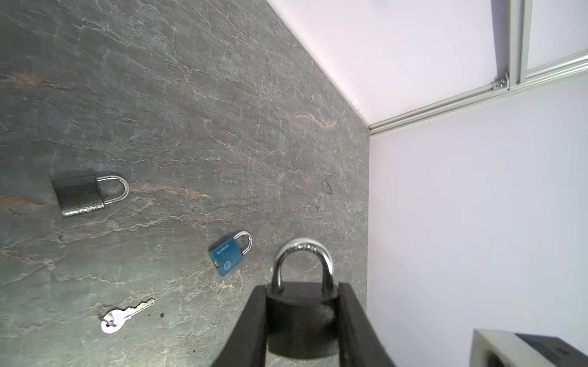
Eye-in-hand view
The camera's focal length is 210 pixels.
Q: How wide is the blue padlock at x=225, y=254, for grasping purposes? Answer in a sentence.
A: From the image, the width of the blue padlock at x=225, y=254 is estimated at 1.4 inches.
Q: what length is the blue padlock at x=225, y=254
Answer in a sentence.
A: Taking its longest dimension, the blue padlock at x=225, y=254 measures about 2.5 inches.
Q: From the camera, how far is the key at x=113, y=321? Tell me briefly.
A: The scene depth at the key at x=113, y=321 is 7.9 inches.
Q: How much jaw opening does the grey padlock at x=78, y=191 require? Answer in a sentence.
A: A grasp on the grey padlock at x=78, y=191 requires a jaw opening of about 1.2 inches.
Q: Camera-to-blue padlock at x=225, y=254 range? Answer in a sentence.
A: By my estimate, the blue padlock at x=225, y=254 is 11.0 inches from the camera.
